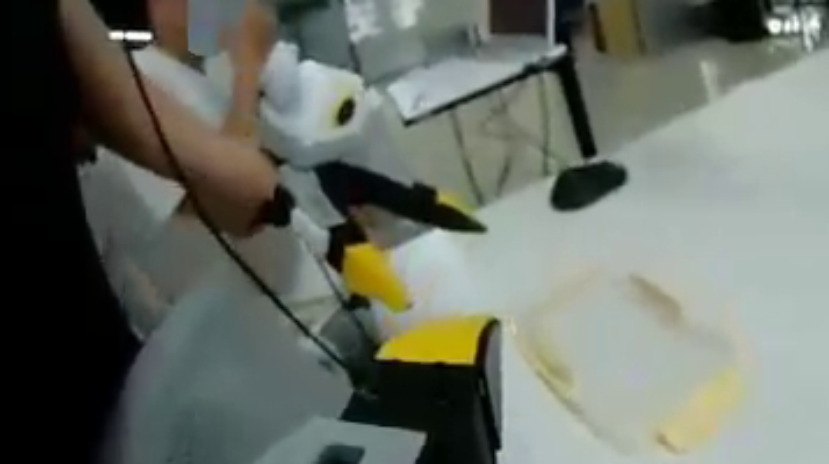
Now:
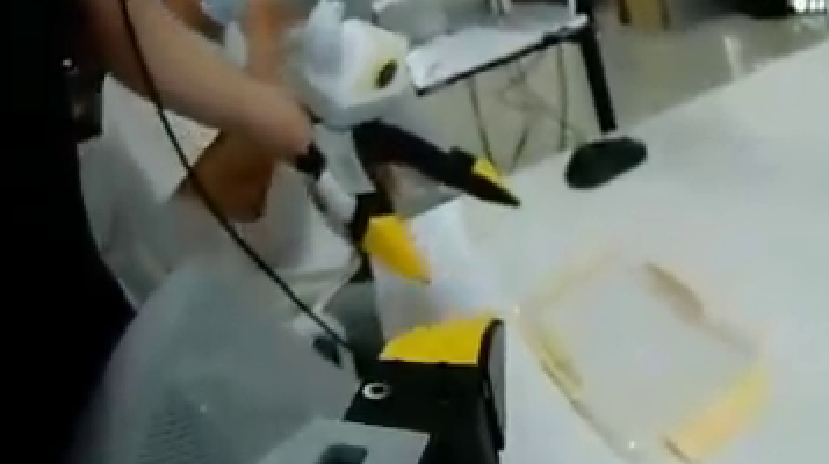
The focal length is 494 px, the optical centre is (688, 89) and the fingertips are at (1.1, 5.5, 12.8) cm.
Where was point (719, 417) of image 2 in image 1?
[701, 410]
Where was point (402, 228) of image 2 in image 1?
[382, 257]
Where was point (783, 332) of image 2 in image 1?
[765, 334]
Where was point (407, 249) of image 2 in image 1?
[387, 276]
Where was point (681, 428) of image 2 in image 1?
[667, 421]
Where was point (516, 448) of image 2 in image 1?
[512, 448]
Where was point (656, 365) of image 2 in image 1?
[642, 366]
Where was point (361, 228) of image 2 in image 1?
[337, 258]
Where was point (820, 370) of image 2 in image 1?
[800, 365]
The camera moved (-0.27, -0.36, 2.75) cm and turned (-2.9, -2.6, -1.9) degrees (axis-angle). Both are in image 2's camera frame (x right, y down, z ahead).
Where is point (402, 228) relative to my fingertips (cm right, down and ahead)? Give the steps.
In image 1: (382, 257)
Lens distortion: too large to triangulate
Depth by eye ≈ 26.5 cm
Right of the camera ≈ -18.1 cm
Down from the camera ≈ 8.8 cm
Offset = (right, down, depth) − fingertips = (-18.1, 8.8, 26.5) − (1.1, 5.5, 12.8) = (-19.2, 3.3, 13.7) cm
Between the fingers? no
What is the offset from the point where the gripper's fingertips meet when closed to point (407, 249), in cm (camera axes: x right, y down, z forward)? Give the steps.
In image 1: (387, 276)
Lens distortion: too large to triangulate
Depth by eye ≈ 25.5 cm
Right of the camera ≈ -17.2 cm
Down from the camera ≈ 9.8 cm
Offset = (right, down, depth) − fingertips = (-17.2, 9.8, 25.5) − (1.1, 5.5, 12.8) = (-18.3, 4.3, 12.7) cm
Between the fingers? no
